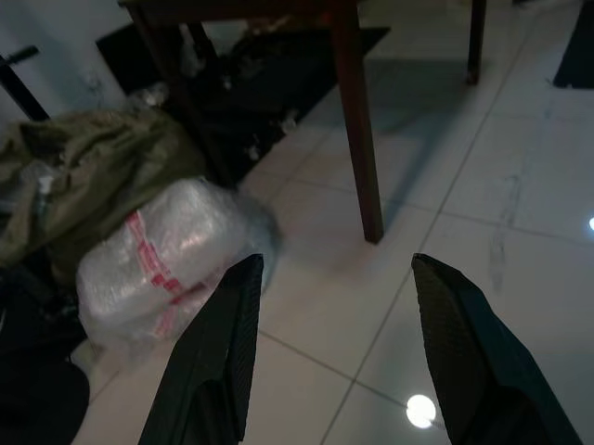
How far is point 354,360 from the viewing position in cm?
82.9

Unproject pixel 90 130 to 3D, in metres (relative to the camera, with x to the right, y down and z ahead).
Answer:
(-0.593, -0.255, 1.087)

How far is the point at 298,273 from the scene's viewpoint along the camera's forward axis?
1033 mm

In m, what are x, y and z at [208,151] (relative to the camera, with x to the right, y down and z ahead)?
(-0.279, -0.214, 1.206)

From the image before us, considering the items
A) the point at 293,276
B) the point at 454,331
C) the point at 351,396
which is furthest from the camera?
the point at 293,276

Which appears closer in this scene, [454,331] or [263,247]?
[454,331]

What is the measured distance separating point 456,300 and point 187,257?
83.6cm

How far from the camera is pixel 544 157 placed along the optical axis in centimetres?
109.8

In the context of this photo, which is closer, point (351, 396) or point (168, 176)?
point (351, 396)

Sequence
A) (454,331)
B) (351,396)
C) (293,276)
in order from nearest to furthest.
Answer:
(454,331)
(351,396)
(293,276)

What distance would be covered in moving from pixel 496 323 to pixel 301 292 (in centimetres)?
92.5

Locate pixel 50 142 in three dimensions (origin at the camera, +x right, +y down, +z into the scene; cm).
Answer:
(-69.3, -21.6, 106.4)

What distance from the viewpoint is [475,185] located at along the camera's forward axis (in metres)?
1.089

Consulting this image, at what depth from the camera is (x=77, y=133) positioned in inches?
42.82

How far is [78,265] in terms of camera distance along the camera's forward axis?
39.73 inches

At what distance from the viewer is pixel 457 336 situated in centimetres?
8.0

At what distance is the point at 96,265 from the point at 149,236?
149mm

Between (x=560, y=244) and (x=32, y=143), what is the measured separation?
140.5cm

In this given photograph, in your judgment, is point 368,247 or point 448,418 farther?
point 368,247

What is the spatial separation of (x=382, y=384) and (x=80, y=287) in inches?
28.59

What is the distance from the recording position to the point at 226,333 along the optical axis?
2.96 inches

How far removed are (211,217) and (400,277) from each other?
48.9 cm

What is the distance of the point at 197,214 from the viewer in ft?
2.920
